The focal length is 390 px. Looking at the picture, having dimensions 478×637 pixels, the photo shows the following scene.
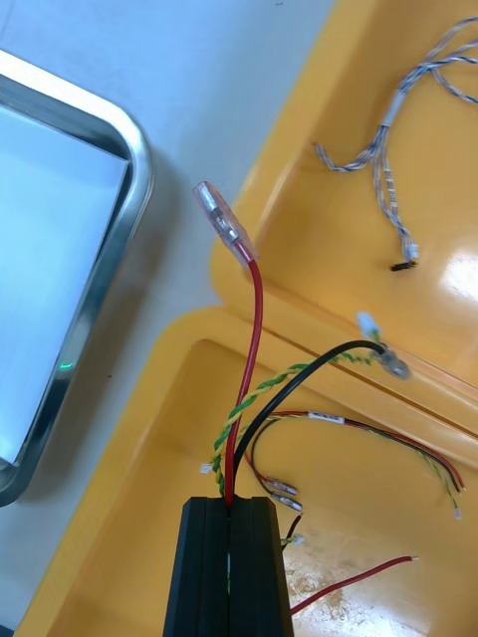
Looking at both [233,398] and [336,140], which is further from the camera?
[233,398]

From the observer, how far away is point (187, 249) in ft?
0.813

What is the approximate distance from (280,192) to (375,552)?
25.6 cm

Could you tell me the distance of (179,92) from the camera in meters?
0.234

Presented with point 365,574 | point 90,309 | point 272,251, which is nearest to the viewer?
point 90,309

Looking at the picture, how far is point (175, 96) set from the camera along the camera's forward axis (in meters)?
0.235

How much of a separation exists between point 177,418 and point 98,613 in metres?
0.165

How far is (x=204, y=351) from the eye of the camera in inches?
10.06

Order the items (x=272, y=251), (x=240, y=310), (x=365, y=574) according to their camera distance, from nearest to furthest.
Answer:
1. (x=240, y=310)
2. (x=272, y=251)
3. (x=365, y=574)

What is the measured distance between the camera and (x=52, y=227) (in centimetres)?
24.5

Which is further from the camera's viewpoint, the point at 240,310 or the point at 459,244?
the point at 459,244

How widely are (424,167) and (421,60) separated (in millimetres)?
60

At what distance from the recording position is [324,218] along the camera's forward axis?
9.52 inches

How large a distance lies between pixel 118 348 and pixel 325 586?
22.5 cm

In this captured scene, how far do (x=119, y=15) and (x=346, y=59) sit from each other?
146 millimetres

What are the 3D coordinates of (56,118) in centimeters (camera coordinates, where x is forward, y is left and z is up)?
(23.3, 10.4, 11.9)

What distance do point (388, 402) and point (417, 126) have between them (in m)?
0.164

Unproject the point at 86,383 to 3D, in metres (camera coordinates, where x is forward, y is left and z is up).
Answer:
(0.263, 0.097, -0.044)

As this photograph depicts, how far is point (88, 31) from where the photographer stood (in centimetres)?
23.0

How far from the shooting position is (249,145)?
0.781 ft

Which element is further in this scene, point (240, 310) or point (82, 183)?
point (82, 183)

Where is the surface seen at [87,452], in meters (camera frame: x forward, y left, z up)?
(0.270, 0.099, -0.093)

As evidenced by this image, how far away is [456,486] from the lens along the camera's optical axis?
26.6 cm
